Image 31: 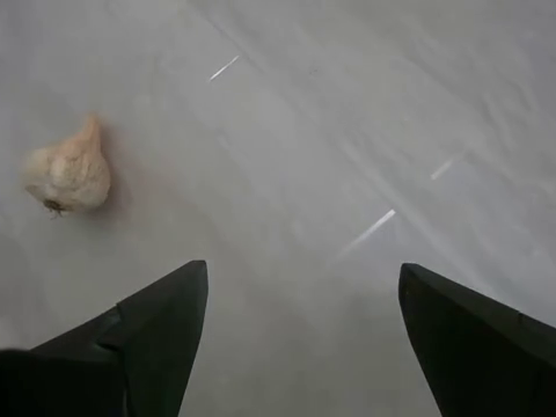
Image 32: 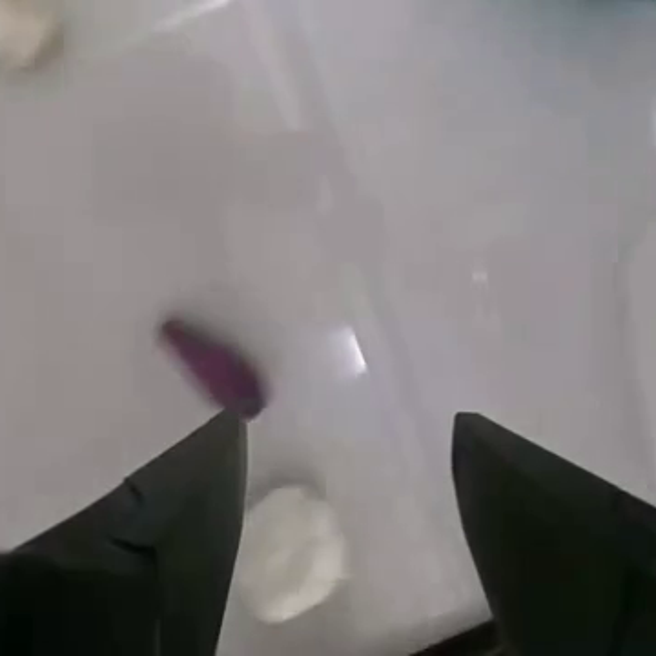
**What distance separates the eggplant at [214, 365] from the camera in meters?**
roughly 0.253 m

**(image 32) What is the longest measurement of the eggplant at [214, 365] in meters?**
roughly 0.057 m

